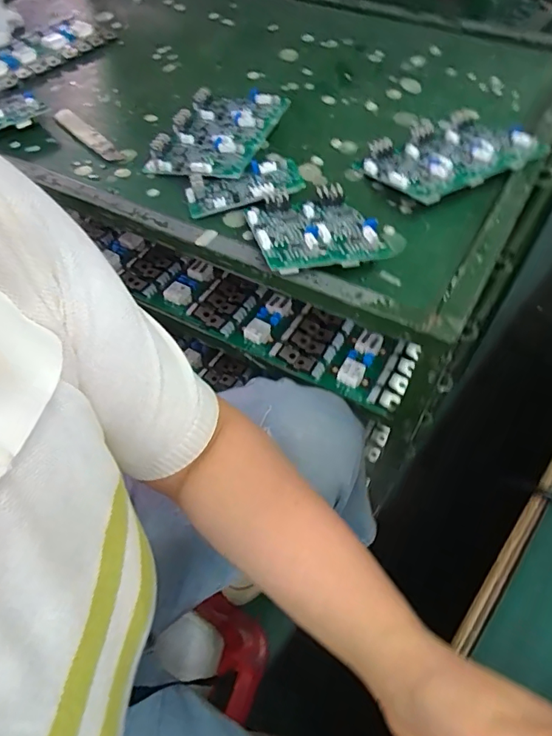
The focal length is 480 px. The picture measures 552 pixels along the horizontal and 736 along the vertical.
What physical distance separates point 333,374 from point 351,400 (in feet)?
0.106

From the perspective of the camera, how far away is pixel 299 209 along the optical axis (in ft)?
1.414

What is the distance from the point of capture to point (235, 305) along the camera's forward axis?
0.517 m

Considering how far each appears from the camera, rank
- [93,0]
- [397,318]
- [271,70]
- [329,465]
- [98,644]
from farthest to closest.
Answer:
[93,0] > [271,70] > [329,465] > [397,318] > [98,644]

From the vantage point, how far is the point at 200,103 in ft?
1.763

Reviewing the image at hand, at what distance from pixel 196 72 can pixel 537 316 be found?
127.0 centimetres

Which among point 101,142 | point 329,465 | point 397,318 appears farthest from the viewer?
point 101,142

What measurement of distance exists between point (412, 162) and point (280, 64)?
0.857ft

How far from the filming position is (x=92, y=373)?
0.253m

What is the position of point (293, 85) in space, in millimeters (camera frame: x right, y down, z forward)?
(20, -331, 584)

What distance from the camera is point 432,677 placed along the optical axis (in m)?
0.244

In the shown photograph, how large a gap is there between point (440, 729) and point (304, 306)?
375mm

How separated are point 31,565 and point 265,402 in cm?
24.1

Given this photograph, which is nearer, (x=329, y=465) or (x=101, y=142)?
(x=329, y=465)

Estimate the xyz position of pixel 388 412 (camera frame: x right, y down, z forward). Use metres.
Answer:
(0.102, 0.040, 0.440)

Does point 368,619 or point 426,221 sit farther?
point 426,221

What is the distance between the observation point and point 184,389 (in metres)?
0.328

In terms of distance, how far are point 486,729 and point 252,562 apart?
16.0 centimetres

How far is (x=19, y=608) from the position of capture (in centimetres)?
20.9

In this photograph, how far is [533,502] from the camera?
35.6 centimetres

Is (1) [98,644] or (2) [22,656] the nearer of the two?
(2) [22,656]

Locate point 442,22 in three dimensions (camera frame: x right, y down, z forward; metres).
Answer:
(0.221, -0.459, 0.668)

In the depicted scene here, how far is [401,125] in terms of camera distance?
53.6cm
